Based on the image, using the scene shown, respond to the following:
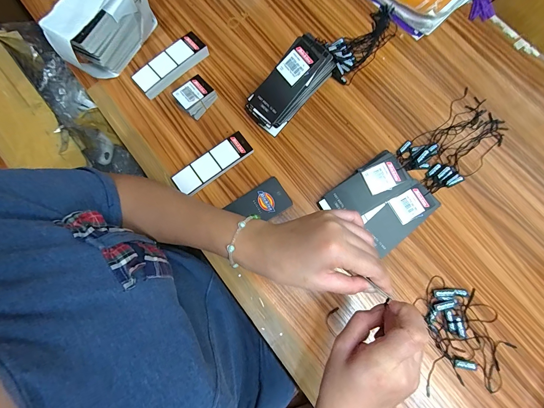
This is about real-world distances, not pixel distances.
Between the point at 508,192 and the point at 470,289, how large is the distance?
157 millimetres

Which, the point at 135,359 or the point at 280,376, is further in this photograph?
the point at 280,376

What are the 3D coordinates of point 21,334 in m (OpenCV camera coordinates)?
(-0.140, 0.073, 0.153)

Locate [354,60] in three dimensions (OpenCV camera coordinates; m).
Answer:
(0.131, -0.229, 0.435)

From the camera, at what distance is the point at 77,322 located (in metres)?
0.18

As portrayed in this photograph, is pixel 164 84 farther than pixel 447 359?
Yes

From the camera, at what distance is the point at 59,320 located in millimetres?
169

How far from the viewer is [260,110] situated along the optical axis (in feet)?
1.29

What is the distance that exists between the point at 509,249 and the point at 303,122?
34.5cm

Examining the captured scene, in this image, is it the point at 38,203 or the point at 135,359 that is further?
the point at 38,203

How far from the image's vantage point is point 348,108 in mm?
427

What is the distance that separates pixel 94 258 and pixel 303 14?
0.49 metres

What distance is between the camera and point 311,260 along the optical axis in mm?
224

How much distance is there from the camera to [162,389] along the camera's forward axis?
8.07 inches

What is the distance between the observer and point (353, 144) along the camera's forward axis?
415 mm

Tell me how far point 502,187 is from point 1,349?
553 mm

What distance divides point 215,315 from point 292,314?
0.10 metres

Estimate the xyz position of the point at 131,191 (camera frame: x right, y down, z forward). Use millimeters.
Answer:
(-159, -14, 309)

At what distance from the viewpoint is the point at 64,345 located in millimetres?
168

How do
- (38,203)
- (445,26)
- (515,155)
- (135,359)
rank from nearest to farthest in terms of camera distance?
(135,359) < (38,203) < (515,155) < (445,26)

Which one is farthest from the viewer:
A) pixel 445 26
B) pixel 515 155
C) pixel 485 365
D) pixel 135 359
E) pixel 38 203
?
pixel 445 26

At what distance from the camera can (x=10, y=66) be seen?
0.45 metres
